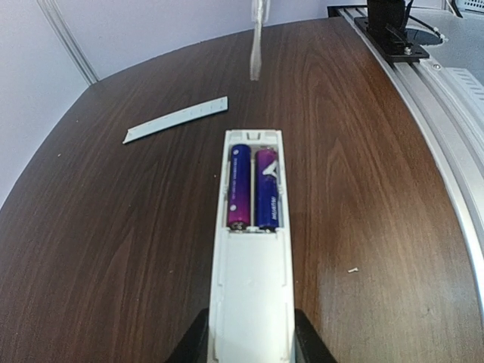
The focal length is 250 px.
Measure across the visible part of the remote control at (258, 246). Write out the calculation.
Real size ≈ 2.9 cm
Edges: (214, 246), (291, 246)
Size in the image = 291 − 214 = 77 px
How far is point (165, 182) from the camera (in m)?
0.242
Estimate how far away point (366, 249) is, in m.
0.152
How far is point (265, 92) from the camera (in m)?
0.296
